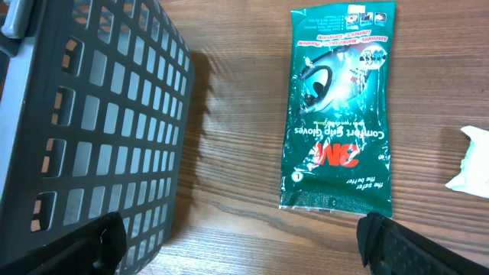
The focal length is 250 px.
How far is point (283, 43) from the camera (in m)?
0.386
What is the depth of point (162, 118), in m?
0.307
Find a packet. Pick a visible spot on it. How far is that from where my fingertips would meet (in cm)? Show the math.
Where the fingertips would meet: pixel (242, 225), depth ≈ 9.5 cm
Packet: pixel (337, 149), depth ≈ 33.2 cm
Ahead = object depth - fingertip depth = 33.2 - 9.5 = 23.7 cm
Right of the fingertips ≈ 12.5 cm
Down from the fingertips ≈ -1.9 cm
Total distance = sqrt(ahead^2 + right^2 + down^2) = sqrt(23.7^2 + 12.5^2 + (-1.9)^2) = 26.9 cm
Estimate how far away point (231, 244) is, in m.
0.369
